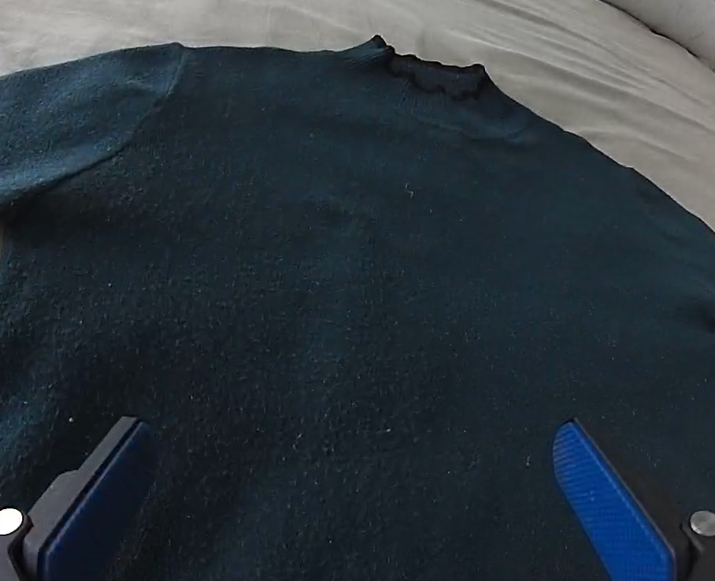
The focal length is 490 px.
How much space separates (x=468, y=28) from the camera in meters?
0.509

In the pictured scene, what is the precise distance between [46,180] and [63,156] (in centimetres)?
2.6

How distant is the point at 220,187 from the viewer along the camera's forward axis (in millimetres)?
235

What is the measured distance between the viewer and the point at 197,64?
0.282 meters

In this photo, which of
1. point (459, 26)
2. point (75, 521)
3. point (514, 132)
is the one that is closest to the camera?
point (75, 521)

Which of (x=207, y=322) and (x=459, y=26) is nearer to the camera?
(x=207, y=322)

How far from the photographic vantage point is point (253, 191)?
0.242m

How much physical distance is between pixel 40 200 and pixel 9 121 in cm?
7.6

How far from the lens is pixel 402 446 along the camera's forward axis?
194 mm

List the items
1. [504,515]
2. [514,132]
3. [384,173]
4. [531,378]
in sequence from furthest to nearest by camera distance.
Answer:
[514,132] > [384,173] > [531,378] > [504,515]

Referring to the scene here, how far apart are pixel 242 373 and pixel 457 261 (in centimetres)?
13.8

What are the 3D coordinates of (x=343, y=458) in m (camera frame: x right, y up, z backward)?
(-0.005, -0.066, -0.183)

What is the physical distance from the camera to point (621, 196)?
390 mm

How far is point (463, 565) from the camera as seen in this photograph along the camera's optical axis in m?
0.173

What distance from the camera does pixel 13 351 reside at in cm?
15.2

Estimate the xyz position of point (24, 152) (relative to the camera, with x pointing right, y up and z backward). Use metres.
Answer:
(-0.177, 0.072, -0.205)

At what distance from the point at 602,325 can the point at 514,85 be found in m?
0.287

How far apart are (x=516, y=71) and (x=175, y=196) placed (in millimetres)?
416

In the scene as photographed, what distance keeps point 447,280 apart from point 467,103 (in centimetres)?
19.1

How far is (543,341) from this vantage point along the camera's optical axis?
257mm

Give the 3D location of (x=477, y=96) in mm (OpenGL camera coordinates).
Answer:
(102, 163, -377)

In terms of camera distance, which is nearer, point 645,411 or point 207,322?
point 207,322

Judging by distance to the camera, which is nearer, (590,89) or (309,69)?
(309,69)
